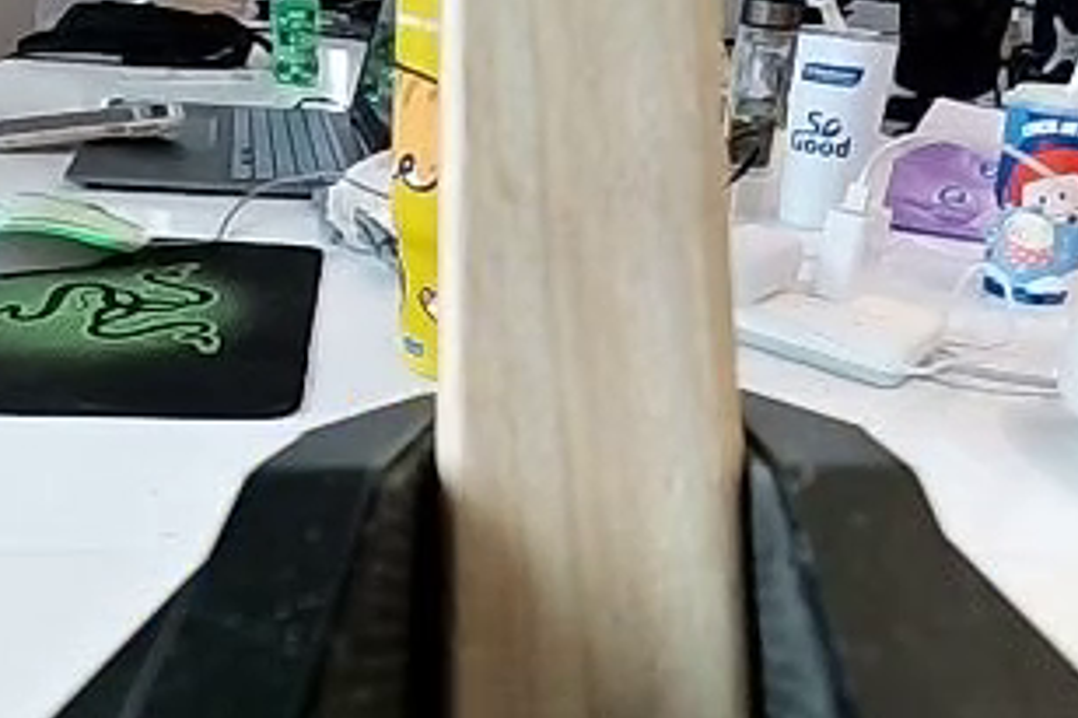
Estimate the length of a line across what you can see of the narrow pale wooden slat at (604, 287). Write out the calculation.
Real size ≈ 2.2 cm
Edges: (447, 293), (726, 284)
Size in pixels = √((726 − 447)² + (293 − 284)²) = 279 px
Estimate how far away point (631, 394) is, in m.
0.08
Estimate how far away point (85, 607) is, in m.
0.35
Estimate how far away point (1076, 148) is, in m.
0.75
